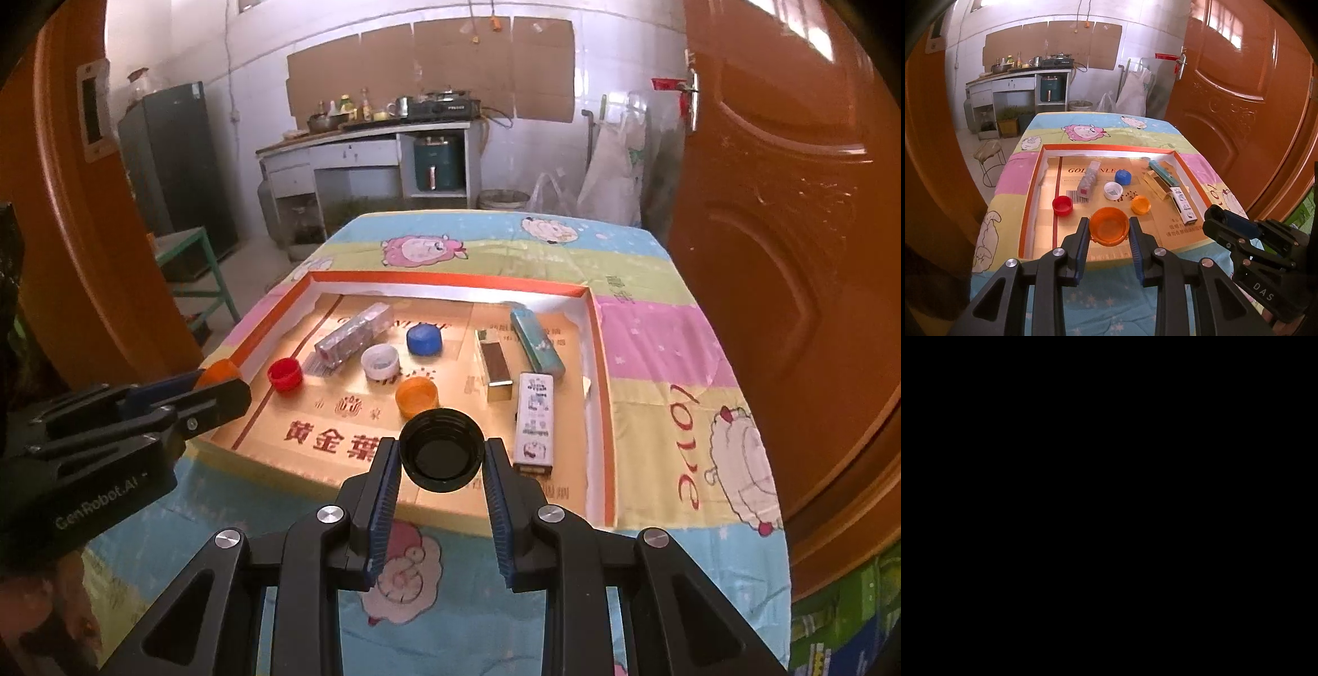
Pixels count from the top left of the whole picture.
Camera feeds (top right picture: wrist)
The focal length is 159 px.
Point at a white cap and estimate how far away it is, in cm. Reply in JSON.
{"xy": [1113, 190], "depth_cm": 26.1}
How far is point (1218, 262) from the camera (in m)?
0.187
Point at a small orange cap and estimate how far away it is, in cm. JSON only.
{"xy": [1140, 204], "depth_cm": 24.3}
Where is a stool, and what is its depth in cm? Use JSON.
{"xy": [990, 155], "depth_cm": 87.0}
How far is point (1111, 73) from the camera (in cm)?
164.3
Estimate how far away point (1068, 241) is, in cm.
8.9
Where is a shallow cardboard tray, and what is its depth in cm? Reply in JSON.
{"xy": [1029, 201], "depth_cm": 19.8}
